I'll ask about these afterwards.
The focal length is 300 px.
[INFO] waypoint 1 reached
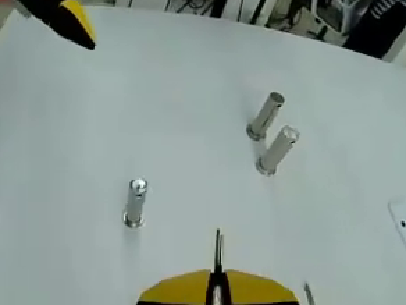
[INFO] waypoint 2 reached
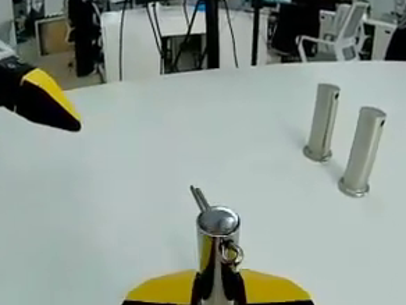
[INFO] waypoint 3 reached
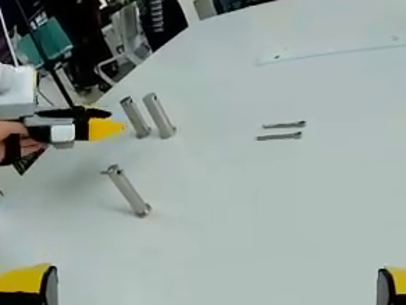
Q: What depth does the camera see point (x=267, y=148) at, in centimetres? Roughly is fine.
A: 31 cm
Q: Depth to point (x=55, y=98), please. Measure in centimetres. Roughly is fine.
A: 203 cm
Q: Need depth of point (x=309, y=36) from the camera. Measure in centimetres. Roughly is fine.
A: 54 cm
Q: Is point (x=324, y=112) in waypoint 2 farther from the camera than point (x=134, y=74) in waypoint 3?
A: nope
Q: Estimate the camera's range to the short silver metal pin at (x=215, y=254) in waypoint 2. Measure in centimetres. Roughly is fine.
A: 10 cm
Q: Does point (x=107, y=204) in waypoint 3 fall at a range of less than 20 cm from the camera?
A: nope
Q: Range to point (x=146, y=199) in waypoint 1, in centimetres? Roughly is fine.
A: 28 cm
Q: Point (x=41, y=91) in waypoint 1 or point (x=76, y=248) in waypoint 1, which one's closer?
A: point (x=76, y=248) in waypoint 1
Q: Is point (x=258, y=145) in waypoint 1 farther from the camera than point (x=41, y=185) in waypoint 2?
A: yep
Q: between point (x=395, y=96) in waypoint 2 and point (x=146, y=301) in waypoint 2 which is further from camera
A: point (x=395, y=96) in waypoint 2
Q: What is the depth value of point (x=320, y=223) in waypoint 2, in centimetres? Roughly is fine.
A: 18 cm
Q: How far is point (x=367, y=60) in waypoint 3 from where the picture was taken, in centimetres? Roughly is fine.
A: 38 cm
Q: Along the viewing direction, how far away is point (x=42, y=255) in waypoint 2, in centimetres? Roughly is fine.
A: 15 cm
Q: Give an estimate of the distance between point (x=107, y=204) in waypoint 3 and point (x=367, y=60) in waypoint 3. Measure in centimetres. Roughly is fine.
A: 42 cm
